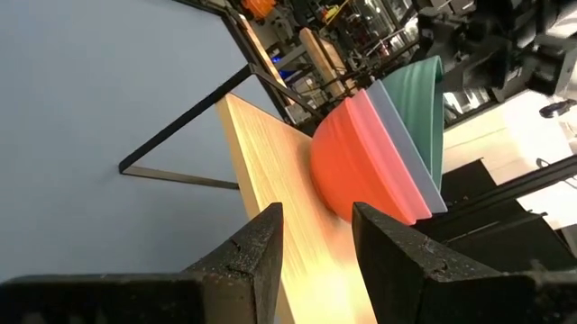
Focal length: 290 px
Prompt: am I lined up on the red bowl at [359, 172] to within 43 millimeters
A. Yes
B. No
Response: B. No

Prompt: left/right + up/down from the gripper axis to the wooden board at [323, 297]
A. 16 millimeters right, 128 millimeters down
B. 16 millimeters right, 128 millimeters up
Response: A. 16 millimeters right, 128 millimeters down

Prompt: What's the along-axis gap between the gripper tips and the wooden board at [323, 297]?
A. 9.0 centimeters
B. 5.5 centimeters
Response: A. 9.0 centimeters

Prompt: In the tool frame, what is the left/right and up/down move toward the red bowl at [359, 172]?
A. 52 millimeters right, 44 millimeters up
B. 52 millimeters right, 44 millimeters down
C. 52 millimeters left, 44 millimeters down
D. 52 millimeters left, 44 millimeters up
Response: B. 52 millimeters right, 44 millimeters down

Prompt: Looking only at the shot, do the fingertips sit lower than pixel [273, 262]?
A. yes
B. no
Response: B. no

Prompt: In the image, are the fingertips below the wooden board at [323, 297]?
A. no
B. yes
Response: A. no

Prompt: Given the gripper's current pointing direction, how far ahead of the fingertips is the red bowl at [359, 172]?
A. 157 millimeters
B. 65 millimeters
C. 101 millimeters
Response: A. 157 millimeters

